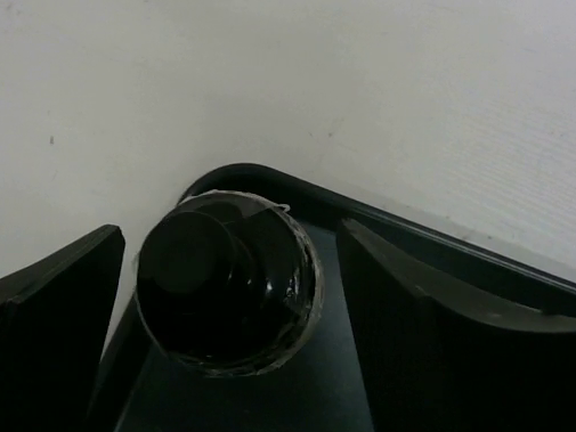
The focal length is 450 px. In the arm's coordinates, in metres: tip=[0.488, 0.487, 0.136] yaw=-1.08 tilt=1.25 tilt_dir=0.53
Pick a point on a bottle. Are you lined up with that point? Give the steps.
Bottle: at (230, 287)
Spot straight below the gripper: (228, 233)
Offset right in the image ~ 0.005 m
Offset up in the image ~ -0.023 m
Image right, in the arm's axes = (cos(yaw), sin(yaw)) = (cos(-1.08), sin(-1.08)) = (0.471, -0.882)
Image up, in the arm's axes = (-sin(yaw), cos(yaw)) = (0.882, 0.471)
Move = offset right * image right + offset up * image up = 0.005 * (0.471, -0.882) + (-0.023) * (0.882, 0.471) = (-0.018, -0.015) m
New position = tip + move = (0.488, 0.487) + (-0.018, -0.015) = (0.470, 0.472) m
Distance to move = sqrt((-0.018)**2 + (-0.015)**2) = 0.023 m
Lined up (within 0.02 m)? 0.023 >= 0.02, so no
